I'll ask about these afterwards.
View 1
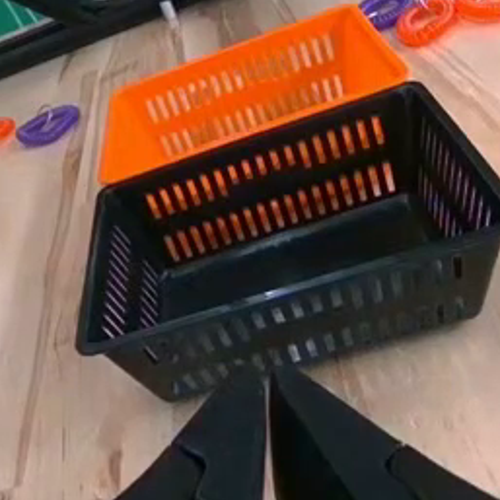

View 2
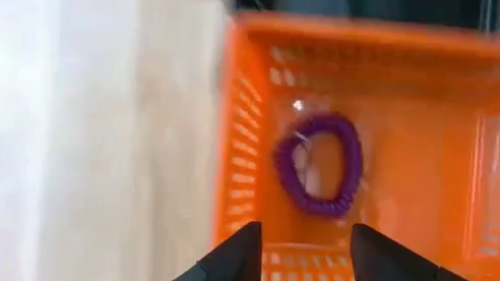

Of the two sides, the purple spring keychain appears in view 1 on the right.
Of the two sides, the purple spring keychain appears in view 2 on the right.
